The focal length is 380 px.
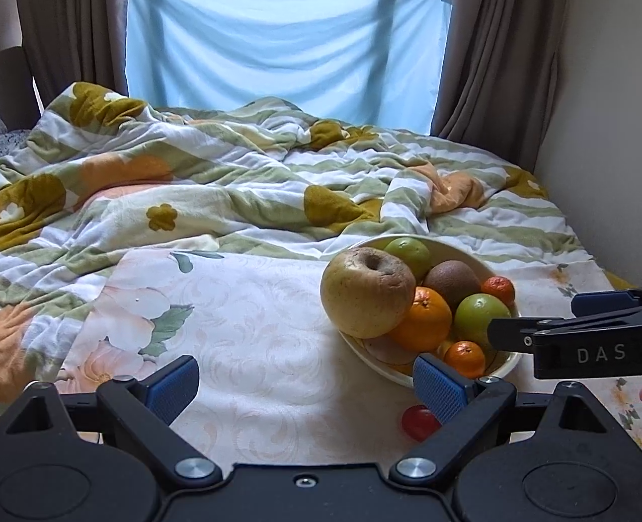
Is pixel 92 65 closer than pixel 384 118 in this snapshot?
Yes

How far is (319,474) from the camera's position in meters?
0.060

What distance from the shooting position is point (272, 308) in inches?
13.65

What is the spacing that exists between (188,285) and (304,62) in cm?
125.9

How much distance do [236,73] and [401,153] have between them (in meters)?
0.767

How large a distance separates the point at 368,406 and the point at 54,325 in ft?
1.665

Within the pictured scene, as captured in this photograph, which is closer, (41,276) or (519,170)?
(41,276)

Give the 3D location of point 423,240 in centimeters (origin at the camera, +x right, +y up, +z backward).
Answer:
(11.3, 2.3, -40.3)

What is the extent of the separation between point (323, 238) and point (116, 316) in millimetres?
475

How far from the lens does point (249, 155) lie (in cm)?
89.7

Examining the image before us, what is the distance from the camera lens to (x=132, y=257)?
37.8cm

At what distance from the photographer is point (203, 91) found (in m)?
1.374

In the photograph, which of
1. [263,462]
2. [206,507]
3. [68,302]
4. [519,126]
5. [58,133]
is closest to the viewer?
[206,507]

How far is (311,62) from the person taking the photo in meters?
1.326

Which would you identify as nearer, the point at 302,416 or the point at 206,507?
the point at 206,507

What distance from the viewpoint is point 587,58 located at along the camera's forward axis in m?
0.878

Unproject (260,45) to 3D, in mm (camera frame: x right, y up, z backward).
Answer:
(-225, 839, -1275)

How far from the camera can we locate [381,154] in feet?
3.372

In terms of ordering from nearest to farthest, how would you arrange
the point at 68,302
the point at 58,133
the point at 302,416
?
the point at 302,416
the point at 68,302
the point at 58,133

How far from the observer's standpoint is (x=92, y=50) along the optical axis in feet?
3.445

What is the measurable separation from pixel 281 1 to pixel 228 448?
4.774ft

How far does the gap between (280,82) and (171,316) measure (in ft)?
4.239

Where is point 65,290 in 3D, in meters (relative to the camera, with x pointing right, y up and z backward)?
(-0.455, -0.049, -0.556)
